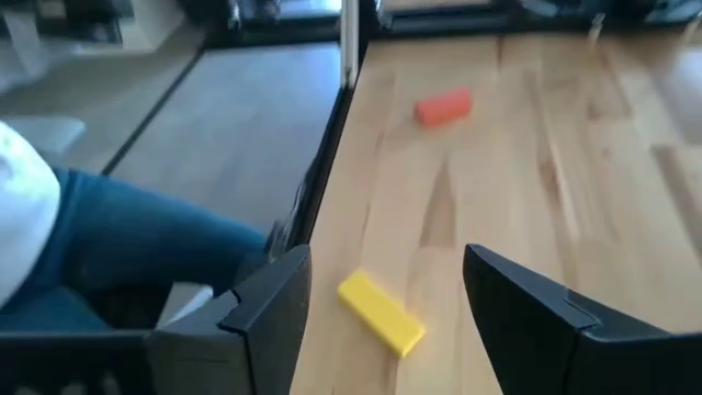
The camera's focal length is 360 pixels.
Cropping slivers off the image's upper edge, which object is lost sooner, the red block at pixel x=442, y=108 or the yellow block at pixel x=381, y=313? the red block
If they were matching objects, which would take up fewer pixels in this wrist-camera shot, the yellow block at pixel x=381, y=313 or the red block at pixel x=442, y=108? the red block
